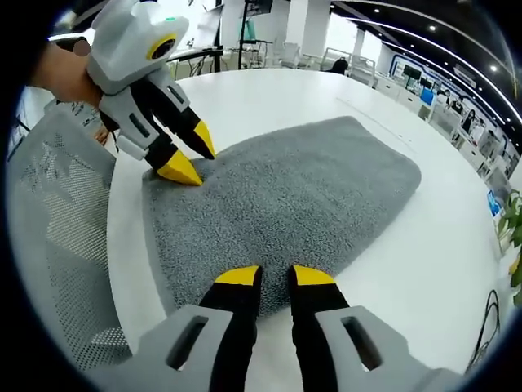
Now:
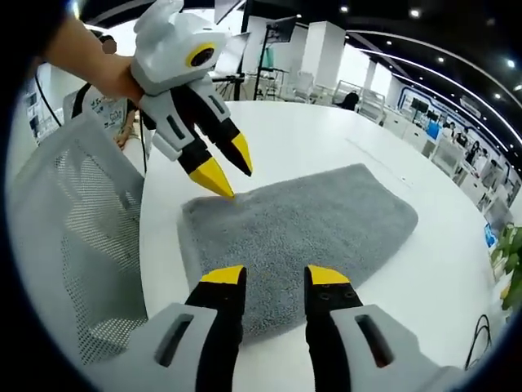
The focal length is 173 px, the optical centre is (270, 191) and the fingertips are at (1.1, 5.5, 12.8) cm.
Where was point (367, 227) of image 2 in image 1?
[361, 182]
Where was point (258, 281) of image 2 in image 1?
[221, 256]
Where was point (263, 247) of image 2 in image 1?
[227, 213]
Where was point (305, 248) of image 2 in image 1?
[281, 210]
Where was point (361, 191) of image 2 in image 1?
[352, 143]
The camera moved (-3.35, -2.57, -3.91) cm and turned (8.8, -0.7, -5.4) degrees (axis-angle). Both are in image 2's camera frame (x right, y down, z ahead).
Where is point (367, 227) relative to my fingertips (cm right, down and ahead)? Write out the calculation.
Match in image 1: (361, 182)
Lens distortion: too large to triangulate
Depth: about 23.7 cm
Right of the camera: about 15.3 cm
Down from the camera: about 5.7 cm
Offset = (right, down, depth) - fingertips = (15.3, 5.7, 23.7) - (1.1, 5.5, 12.8) = (14.2, 0.2, 10.9) cm
Between the fingers? no
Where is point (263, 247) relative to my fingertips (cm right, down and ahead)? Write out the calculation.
Match in image 1: (227, 213)
Lens distortion: small
Corrected for the turn = (227, 213) rotated by (-8.8, 0.7, 5.4) degrees = (225, 236)
Parallax in x = 225 - 263 = -38 px
Pixels from centre = 225 - 270 = -45 px
Depth = (focal length * move right - pixels from centre * move ahead) / parallax = (173 * (-3.35) - (-45) * (-3.91)) / (-38) = (-579.55 - 175.95) / (-38) = -755.5 / (-38) = 19.9 cm
Right of the camera: about -0.8 cm
Down from the camera: about 6.7 cm
Offset = (right, down, depth) - fingertips = (-0.8, 6.7, 19.9) - (1.1, 5.5, 12.8) = (-1.9, 1.2, 7.1) cm
Between the fingers? no
